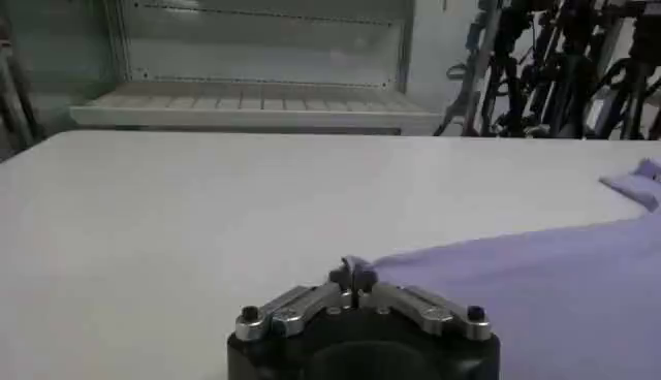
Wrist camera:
(1) which is nearer, point (184, 67) or point (50, 117)
Solution: Point (50, 117).
(2) Please identify which of point (186, 53) and point (56, 126) is nearest the camera.
Solution: Point (56, 126).
(3) Tell me the distance from the viewpoint to point (220, 35).
Solution: 107.0 cm.
(4) Camera distance of point (300, 69)?
Solution: 115.3 cm.
(5) is the camera less than 69 cm away from point (126, 81)
Solution: No.
(6) Straight-line distance, point (300, 69) to point (56, 126)?
Solution: 70.3 cm.
